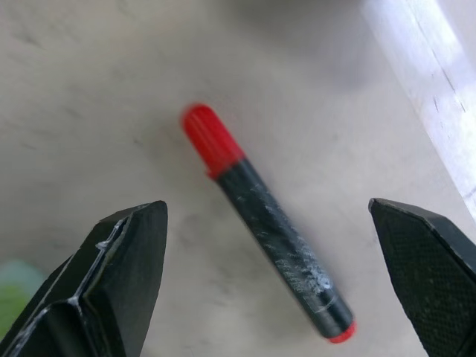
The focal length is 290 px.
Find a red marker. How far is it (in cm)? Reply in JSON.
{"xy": [263, 224], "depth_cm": 11.9}
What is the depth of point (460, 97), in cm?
15.5
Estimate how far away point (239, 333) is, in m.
0.123
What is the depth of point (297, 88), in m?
0.137
